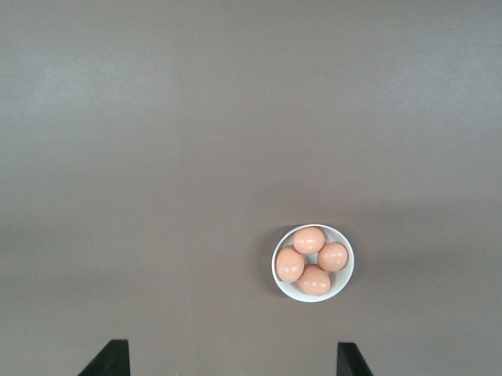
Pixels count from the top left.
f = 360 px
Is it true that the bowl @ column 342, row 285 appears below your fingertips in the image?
no
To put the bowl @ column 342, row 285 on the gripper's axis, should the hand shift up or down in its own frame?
down
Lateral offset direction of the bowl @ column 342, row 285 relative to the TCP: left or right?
right
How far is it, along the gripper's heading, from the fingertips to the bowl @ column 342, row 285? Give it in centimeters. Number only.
34.7
